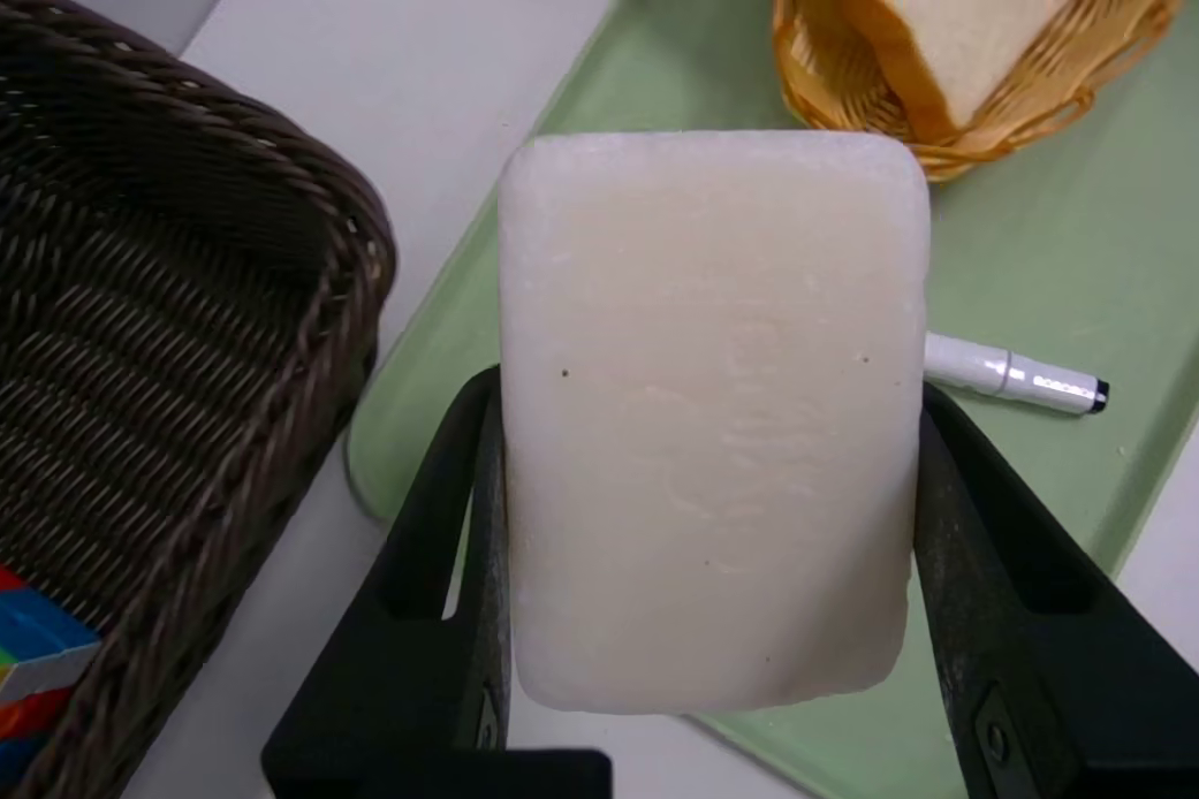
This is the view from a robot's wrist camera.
Is the width of the white soap bar shorter than 0.03 m? Reply YES or NO.
NO
Tell me the move, in the camera's own directions (left/right, up/down, forward/back), that brings the white marker at pixel (985,370) to where the white soap bar at pixel (714,251) is. I need it in m.
left by 0.111 m; up by 0.007 m; back by 0.156 m
